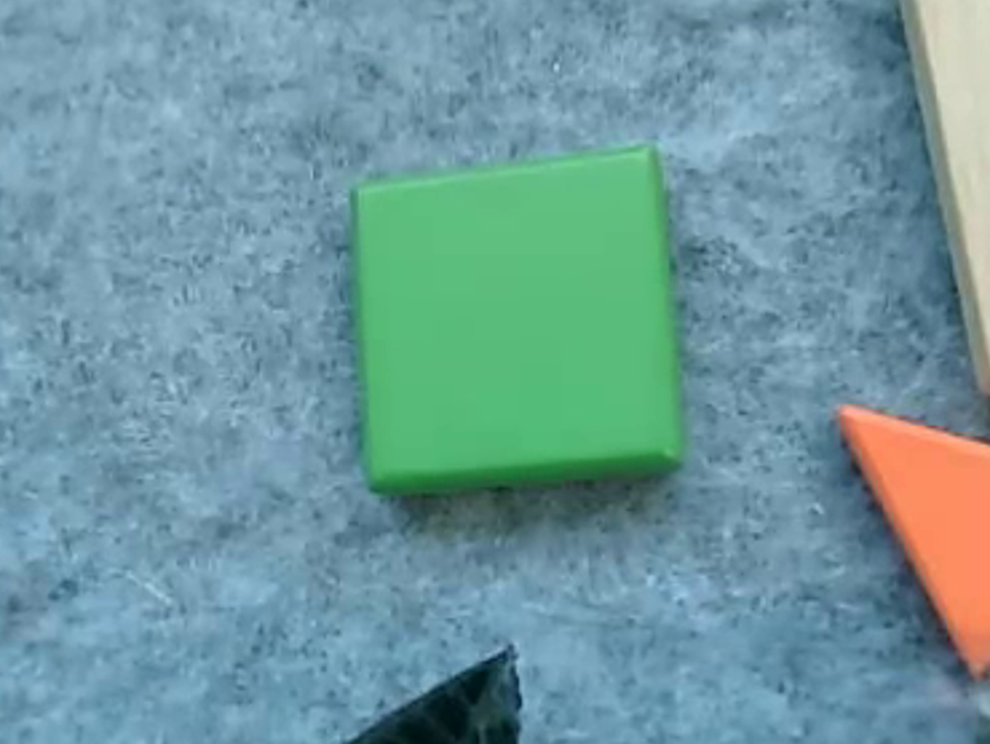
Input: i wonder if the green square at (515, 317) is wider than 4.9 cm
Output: no
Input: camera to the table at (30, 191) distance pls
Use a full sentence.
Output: The table at (30, 191) lies at roughly 14.8 cm from the camera.
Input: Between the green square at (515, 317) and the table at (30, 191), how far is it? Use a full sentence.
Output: A string stretched from the table at (30, 191) to the green square at (515, 317) would measure 6.6 cm.
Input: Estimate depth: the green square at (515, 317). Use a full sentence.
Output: The green square at (515, 317) appears at a camera distance of 12.9 cm.
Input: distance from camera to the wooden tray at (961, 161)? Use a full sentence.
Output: The camera sees the wooden tray at (961, 161) at a depth of 12.5 cm.
